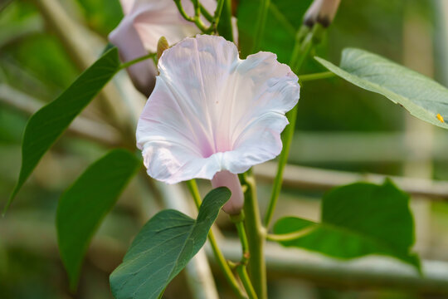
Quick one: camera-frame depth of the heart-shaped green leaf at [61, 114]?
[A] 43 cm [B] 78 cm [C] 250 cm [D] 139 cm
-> [A]
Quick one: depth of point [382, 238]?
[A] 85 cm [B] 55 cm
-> [B]
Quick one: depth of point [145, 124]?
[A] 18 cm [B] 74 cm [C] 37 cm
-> [C]
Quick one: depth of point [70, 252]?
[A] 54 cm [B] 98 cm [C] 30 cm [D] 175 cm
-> [A]
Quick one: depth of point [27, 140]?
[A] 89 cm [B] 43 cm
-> [B]
